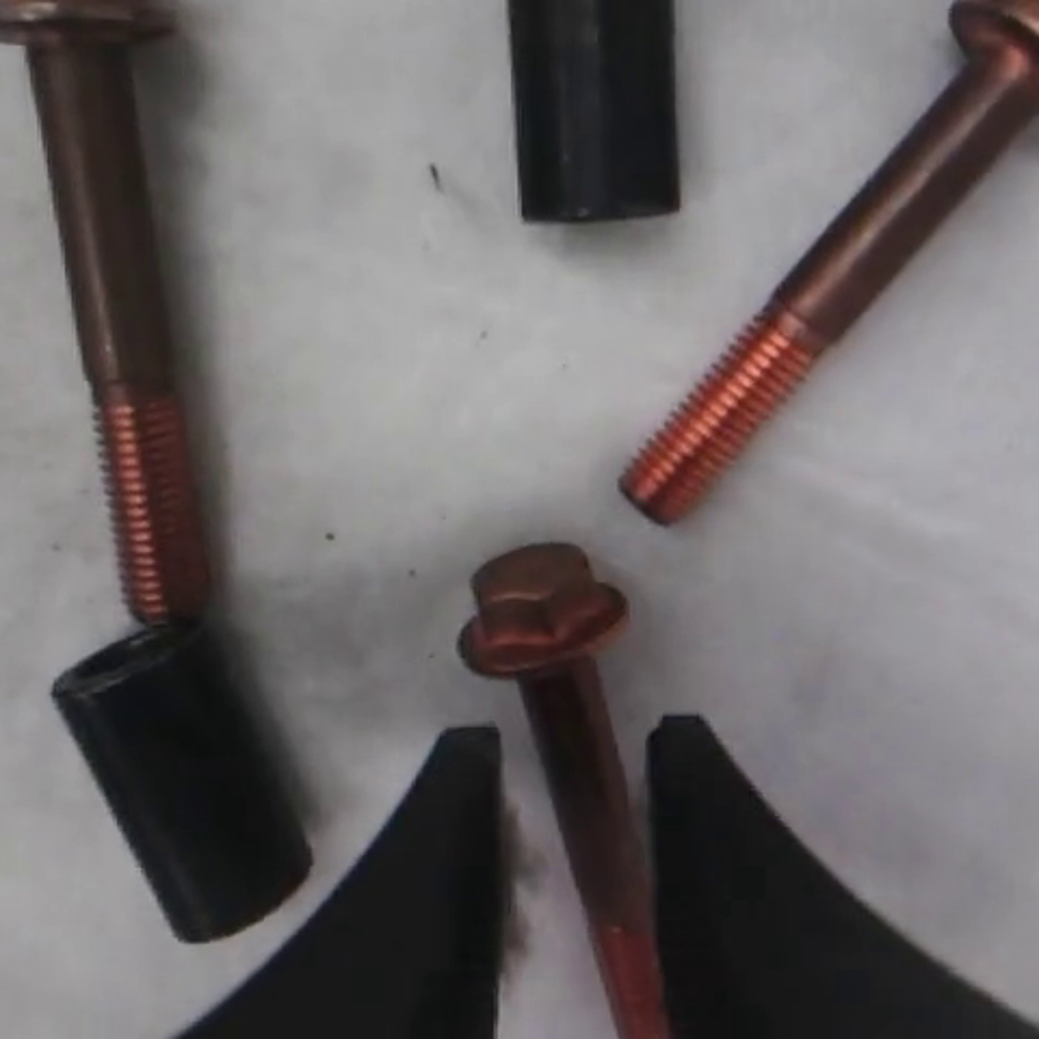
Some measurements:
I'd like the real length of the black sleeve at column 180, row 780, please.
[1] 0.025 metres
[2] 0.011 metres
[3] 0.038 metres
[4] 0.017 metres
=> 3
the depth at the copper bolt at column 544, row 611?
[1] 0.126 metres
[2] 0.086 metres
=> 1
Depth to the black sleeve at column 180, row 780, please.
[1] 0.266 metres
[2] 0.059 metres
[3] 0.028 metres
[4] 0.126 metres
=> 4
